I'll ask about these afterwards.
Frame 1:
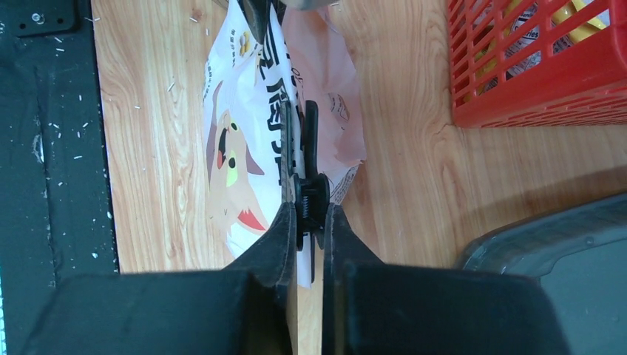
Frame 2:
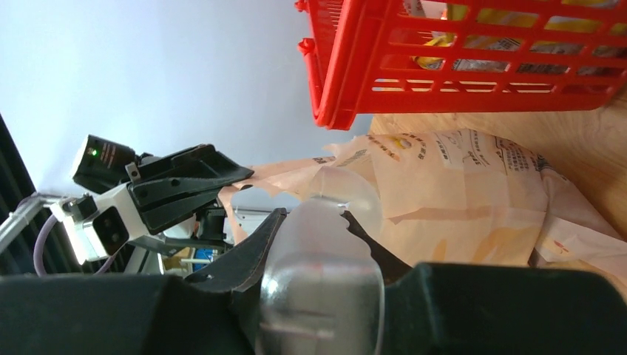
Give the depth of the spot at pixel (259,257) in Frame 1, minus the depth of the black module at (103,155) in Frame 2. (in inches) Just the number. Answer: -10.6
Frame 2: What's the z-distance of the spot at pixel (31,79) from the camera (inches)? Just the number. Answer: 29.3
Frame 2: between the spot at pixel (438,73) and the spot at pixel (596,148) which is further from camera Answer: spot at pixel (596,148)
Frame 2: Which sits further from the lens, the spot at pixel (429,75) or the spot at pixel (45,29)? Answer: spot at pixel (45,29)
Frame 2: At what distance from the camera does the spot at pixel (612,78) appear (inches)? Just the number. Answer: 9.2
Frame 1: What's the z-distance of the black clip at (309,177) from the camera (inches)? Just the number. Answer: 6.0
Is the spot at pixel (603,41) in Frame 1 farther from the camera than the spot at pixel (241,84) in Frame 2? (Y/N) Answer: N.
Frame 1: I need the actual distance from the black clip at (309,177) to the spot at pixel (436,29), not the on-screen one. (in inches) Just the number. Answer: 11.5
